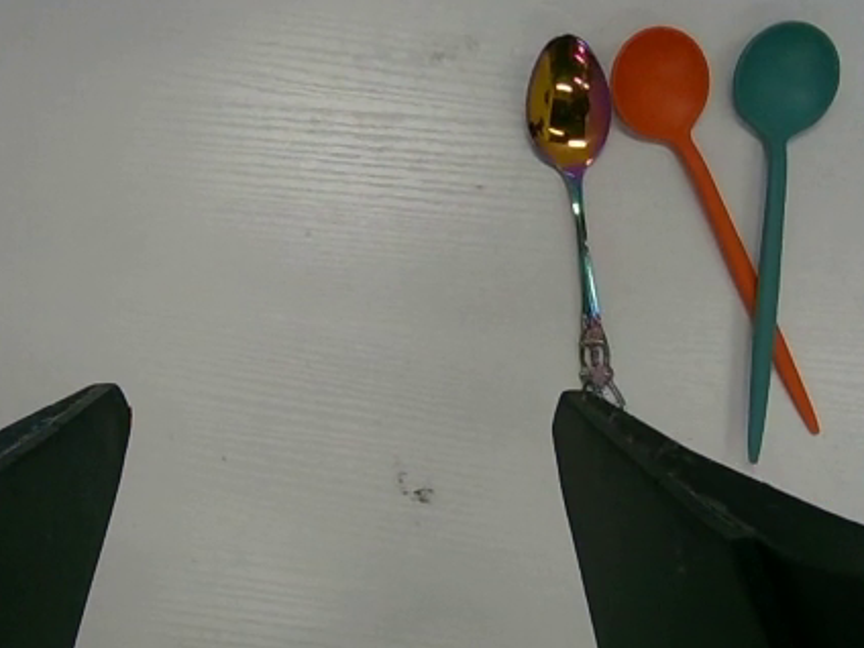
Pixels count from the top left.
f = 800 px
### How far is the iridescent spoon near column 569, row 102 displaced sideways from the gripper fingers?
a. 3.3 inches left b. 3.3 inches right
b

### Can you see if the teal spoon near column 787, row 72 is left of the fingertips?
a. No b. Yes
a

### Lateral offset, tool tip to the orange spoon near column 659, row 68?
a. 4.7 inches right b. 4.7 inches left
a

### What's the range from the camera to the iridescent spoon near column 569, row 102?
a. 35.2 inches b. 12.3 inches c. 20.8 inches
b

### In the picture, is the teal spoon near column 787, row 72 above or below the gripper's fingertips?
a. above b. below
a

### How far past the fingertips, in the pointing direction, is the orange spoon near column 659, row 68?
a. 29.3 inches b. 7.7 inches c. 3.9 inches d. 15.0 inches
b

